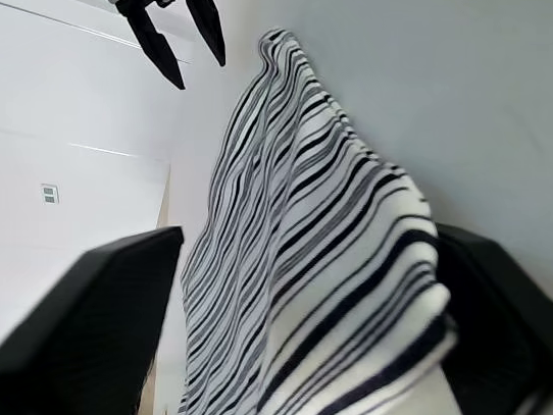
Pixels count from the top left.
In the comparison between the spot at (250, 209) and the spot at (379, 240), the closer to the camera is the spot at (379, 240).
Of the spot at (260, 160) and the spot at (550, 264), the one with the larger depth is the spot at (260, 160).
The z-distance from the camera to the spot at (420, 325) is 7 cm.
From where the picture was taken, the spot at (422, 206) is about 8 cm away.
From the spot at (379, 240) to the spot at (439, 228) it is 2 cm.
